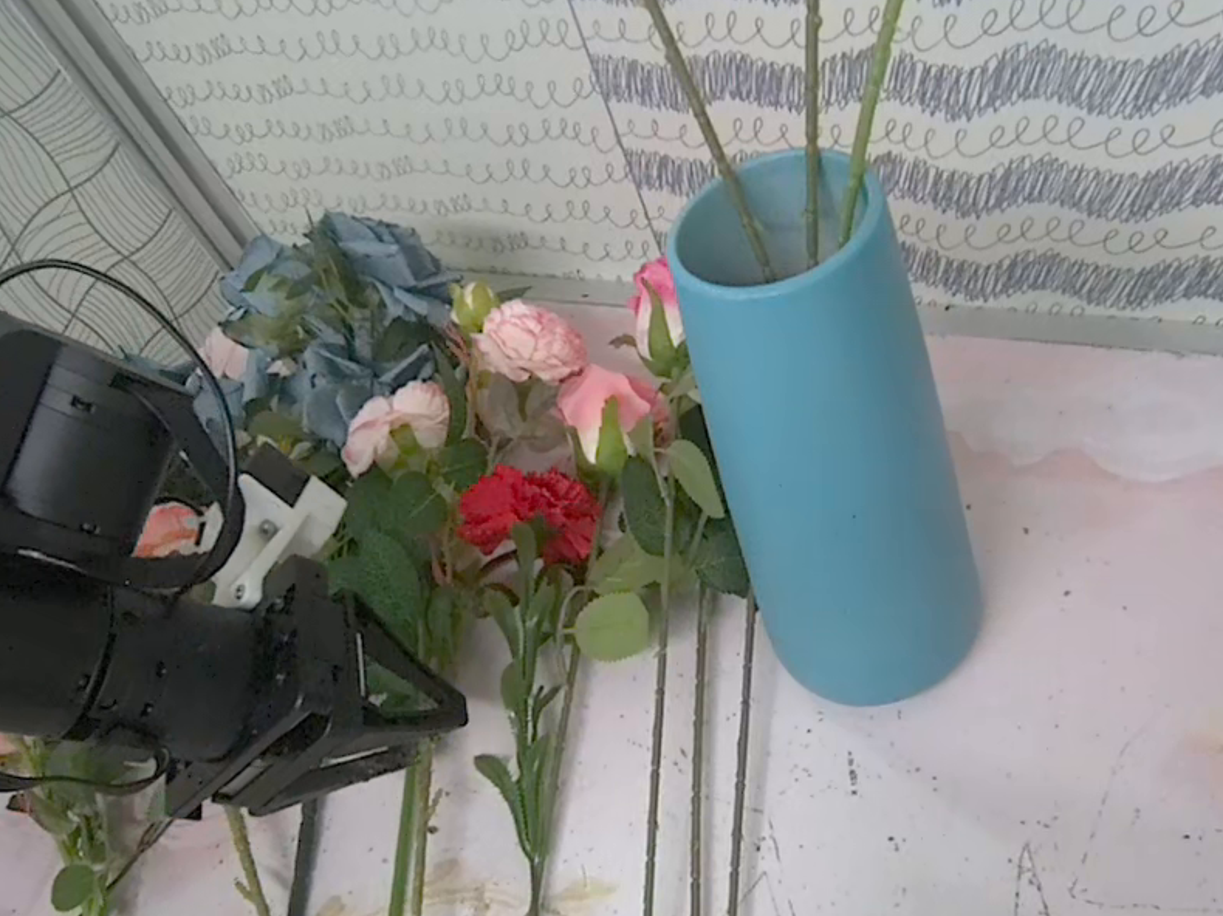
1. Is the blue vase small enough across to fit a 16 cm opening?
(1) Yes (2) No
(1) Yes
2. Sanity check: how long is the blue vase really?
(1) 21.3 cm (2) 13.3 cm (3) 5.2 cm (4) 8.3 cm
(1) 21.3 cm
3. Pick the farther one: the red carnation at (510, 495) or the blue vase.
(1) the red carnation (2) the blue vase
(1) the red carnation
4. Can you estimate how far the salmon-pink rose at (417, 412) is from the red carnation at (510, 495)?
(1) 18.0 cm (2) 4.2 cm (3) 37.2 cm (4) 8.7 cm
(4) 8.7 cm
